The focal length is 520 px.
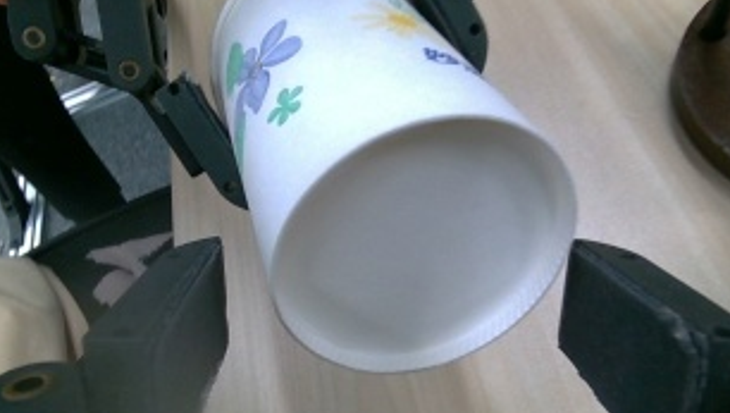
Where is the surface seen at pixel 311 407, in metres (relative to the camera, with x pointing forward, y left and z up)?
(0.176, 0.019, -0.070)

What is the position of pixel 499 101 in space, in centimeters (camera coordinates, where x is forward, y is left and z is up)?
(8.2, -2.1, 1.6)

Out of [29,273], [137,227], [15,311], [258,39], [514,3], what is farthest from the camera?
[137,227]

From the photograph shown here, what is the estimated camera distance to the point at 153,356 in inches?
2.47

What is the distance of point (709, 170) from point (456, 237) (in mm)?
140

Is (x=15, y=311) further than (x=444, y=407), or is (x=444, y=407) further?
(x=15, y=311)

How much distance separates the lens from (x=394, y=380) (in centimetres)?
17.3

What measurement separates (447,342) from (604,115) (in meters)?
0.14

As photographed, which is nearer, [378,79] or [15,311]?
[378,79]

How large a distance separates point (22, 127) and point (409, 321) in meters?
0.39

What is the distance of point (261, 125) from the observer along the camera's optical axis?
0.303 ft

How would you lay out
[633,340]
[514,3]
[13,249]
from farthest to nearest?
[13,249] → [514,3] → [633,340]

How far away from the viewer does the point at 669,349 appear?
0.07 meters

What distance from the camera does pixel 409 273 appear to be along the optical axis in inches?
3.52

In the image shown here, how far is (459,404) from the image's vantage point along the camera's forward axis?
0.17 meters

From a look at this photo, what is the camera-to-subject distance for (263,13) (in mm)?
115

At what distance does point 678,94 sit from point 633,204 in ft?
0.15

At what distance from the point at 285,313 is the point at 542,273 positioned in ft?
0.15

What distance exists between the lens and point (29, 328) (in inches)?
10.33

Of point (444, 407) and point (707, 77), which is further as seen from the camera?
point (707, 77)

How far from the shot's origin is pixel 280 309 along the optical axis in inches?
3.32

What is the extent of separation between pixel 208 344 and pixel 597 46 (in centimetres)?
20.2

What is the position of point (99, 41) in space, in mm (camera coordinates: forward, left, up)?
(128, 66, 41)
